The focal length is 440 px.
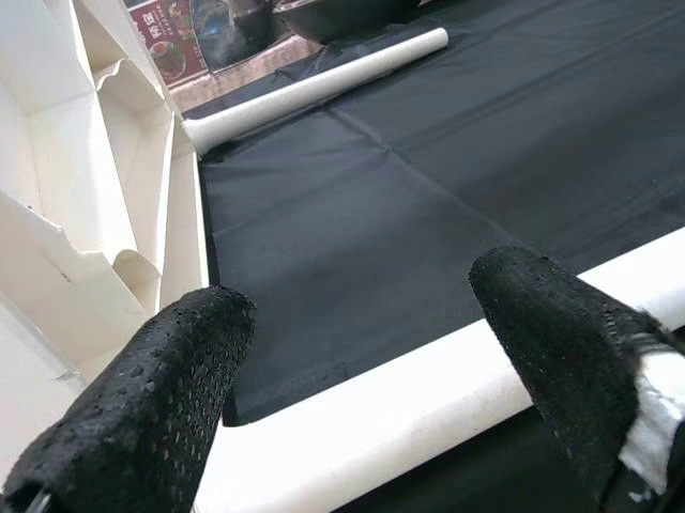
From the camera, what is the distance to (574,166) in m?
0.308

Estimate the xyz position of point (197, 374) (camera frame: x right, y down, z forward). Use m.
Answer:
(-0.025, 0.021, 0.074)

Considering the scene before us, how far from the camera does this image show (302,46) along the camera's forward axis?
997 millimetres

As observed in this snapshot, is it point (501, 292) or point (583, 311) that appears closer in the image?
point (583, 311)

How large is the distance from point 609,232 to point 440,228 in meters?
0.102

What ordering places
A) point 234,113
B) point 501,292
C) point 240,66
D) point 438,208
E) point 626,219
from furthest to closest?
point 240,66 > point 234,113 > point 438,208 > point 626,219 > point 501,292

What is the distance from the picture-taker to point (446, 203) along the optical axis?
0.327 meters

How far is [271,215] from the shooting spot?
41.1cm

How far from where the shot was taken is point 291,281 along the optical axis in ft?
1.014

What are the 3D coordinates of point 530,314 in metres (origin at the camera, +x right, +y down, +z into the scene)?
(0.033, 0.011, 0.077)

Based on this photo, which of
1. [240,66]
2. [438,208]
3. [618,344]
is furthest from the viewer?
[240,66]

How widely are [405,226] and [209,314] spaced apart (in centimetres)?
25.3

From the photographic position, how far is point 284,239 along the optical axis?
36.5cm

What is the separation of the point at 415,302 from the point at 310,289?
3.08 inches

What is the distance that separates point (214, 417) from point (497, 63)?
587 mm

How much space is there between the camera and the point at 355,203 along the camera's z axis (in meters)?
0.377

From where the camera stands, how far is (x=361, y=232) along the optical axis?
0.334m

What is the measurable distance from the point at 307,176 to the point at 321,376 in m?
0.276

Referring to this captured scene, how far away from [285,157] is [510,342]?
0.466m

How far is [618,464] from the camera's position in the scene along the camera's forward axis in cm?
6.3

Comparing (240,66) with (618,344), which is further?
(240,66)

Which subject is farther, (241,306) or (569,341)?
(241,306)

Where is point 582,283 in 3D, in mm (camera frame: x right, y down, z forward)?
(40, 5, 74)
